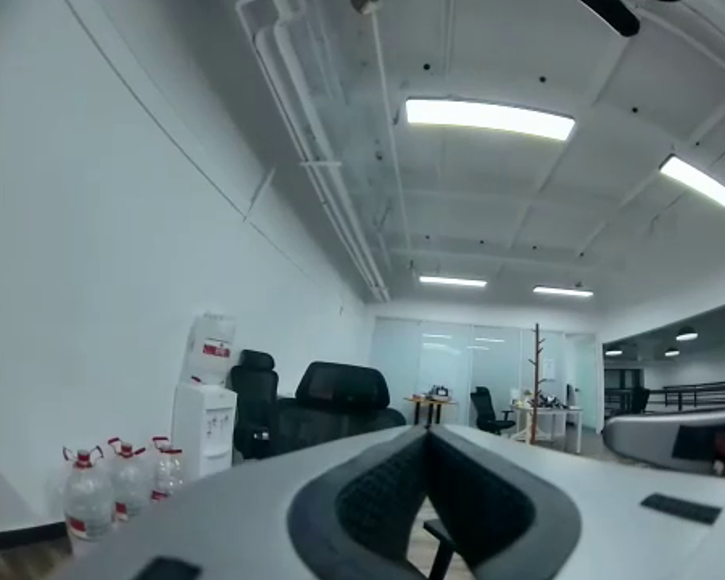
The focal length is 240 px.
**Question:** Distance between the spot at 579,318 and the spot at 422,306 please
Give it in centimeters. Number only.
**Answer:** 358

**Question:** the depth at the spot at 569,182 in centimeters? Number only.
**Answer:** 234

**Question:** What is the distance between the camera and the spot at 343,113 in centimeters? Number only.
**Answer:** 238

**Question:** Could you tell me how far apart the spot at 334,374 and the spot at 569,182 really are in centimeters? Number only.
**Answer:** 357

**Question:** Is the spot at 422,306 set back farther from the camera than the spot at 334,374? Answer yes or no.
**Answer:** Yes.

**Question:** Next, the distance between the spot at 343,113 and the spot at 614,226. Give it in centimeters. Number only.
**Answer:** 432

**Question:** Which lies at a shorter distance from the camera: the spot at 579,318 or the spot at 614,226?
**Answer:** spot at 614,226

